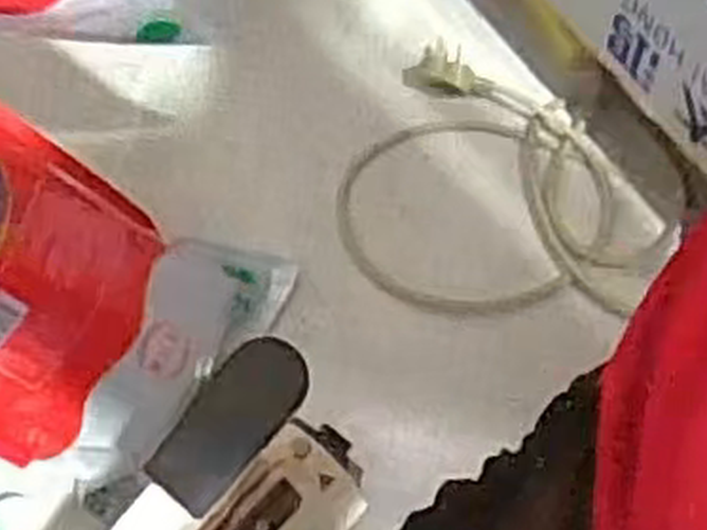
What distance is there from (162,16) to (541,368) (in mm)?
378

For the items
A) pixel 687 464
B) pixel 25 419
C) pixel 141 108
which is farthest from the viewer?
pixel 141 108

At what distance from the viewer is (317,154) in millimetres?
881

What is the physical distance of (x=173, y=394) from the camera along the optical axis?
0.719 meters

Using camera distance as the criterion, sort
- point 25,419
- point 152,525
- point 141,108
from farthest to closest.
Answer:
point 141,108 > point 25,419 > point 152,525

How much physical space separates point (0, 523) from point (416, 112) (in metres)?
0.439

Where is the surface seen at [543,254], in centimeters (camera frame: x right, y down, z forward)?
(14.1, -0.7, 84.8)

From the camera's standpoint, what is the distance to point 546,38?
93.7cm

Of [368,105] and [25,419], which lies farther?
[368,105]

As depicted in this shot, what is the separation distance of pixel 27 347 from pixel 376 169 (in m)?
0.321

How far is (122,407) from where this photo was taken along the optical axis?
700mm

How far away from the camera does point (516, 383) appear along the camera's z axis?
782 millimetres

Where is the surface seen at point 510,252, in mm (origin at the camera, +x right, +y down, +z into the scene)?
(117, -9, 847)

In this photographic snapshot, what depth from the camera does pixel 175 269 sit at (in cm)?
78.5

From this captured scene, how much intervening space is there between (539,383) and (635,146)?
227 mm

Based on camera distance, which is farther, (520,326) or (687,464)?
(520,326)

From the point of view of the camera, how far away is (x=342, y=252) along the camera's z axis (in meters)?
0.834

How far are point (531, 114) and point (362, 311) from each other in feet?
0.759

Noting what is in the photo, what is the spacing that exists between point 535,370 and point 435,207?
0.154 m

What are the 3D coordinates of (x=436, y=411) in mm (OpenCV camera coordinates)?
(57, 100, 768)

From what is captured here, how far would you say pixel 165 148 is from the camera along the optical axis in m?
0.849

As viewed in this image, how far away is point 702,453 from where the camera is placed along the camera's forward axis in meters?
0.324

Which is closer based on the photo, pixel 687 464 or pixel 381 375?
pixel 687 464
